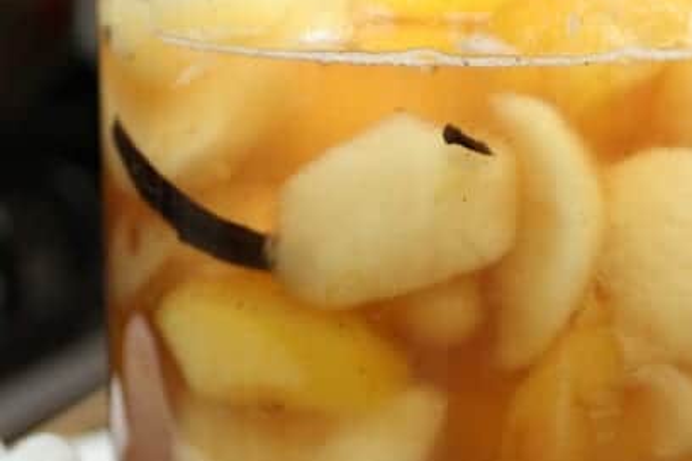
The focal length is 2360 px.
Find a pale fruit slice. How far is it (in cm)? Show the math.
Position in the image: (545, 231)
Opposite edges: (528, 363), (552, 109)
Apparent size = √((552 - 528)² + (363 - 109)²) = 255 px
True size ≈ 4.8 cm
Distance from the camera = focal length · true size / apparent size = 2360 · 4.8 / 255 = 44.4 cm
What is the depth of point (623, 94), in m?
0.443
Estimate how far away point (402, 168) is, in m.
0.442
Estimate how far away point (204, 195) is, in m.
0.464
